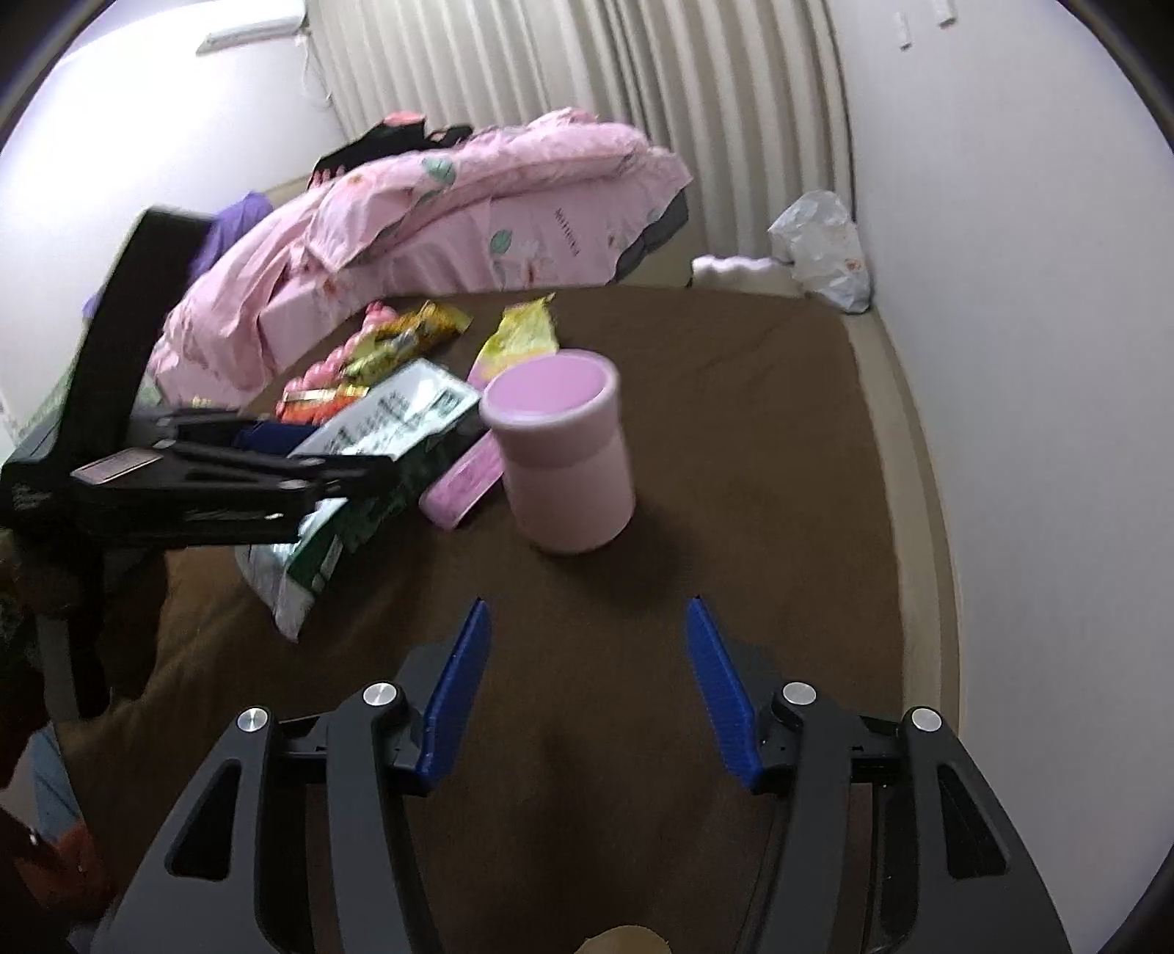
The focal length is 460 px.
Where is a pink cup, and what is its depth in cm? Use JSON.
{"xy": [552, 412], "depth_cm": 14.7}
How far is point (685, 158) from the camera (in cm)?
158.1
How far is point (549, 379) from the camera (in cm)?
16.2
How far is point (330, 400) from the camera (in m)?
0.28
